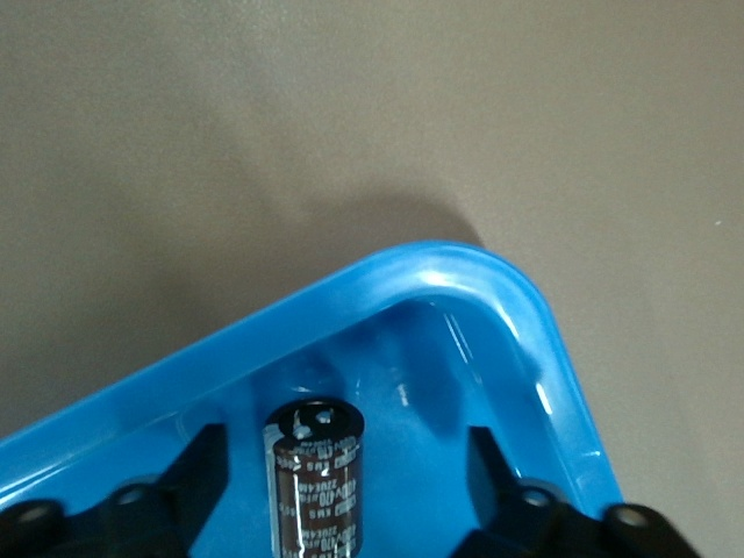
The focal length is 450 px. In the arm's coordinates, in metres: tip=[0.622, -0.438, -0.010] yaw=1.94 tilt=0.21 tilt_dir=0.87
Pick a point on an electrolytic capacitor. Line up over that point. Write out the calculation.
Electrolytic capacitor: at (315, 471)
Where the gripper would land: (347, 454)
Offset right in the image: about -0.010 m
Offset up in the image: about 0.020 m, ignoring height (the point only appears below the landing spot because of the viewpoint)
Image right, in the arm's axes = (cos(yaw), sin(yaw)) = (cos(1.94), sin(1.94)) = (-0.361, 0.933)
Image up, in the arm's axes = (-sin(yaw), cos(yaw)) = (-0.933, -0.361)
Move = offset right * image right + offset up * image up = -0.010 * (-0.361, 0.933) + 0.020 * (-0.933, -0.361) = (-0.015, -0.017) m
New position = tip + move = (0.622, -0.438) + (-0.015, -0.017) = (0.607, -0.455) m
Length of the move = sqrt((-0.015)^2 + (-0.017)^2) = 0.023 m
Lined up before moving (within 0.02 m)? 0.023 >= 0.02, so no
